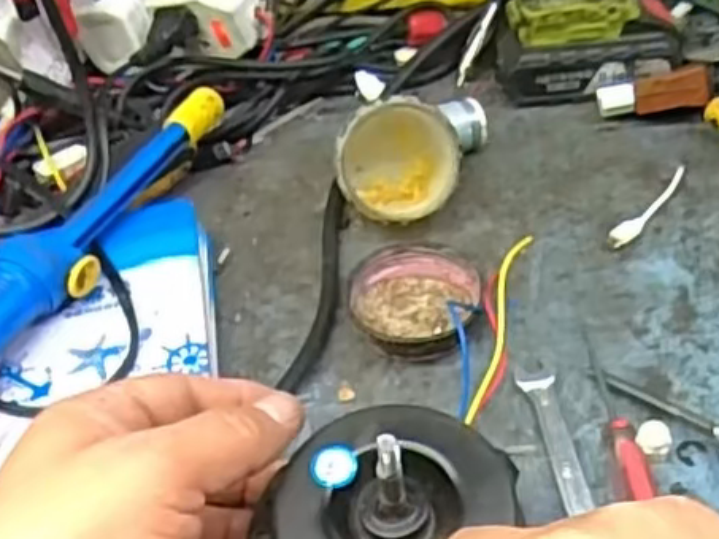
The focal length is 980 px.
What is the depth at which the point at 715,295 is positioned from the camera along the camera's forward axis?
0.450m

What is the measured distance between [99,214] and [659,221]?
0.907ft

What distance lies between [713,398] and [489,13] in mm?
286

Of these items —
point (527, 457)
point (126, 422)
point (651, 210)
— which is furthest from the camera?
point (651, 210)

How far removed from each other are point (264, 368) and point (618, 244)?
18.3 centimetres

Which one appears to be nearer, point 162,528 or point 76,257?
point 162,528

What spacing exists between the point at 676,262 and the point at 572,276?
0.051 meters

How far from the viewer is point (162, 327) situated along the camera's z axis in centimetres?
42.8

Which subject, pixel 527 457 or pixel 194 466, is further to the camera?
pixel 527 457

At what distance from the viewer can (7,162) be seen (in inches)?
21.51

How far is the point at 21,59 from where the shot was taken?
54.5cm

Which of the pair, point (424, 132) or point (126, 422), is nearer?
point (126, 422)

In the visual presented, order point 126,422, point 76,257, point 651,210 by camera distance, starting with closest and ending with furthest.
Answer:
point 126,422, point 76,257, point 651,210

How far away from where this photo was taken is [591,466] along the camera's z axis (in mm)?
388

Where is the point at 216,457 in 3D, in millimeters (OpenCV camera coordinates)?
(-42, 55, 287)

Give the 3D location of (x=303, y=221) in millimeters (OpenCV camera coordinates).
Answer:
(-29, -26, 520)

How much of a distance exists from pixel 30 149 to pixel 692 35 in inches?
15.39

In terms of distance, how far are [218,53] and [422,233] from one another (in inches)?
6.79

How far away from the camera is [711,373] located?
1.370 feet

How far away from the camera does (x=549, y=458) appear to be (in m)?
0.390

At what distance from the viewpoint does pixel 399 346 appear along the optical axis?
432mm

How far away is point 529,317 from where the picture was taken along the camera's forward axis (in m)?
0.453

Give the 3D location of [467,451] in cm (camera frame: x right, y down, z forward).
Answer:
(3.6, 6.1, 32.7)
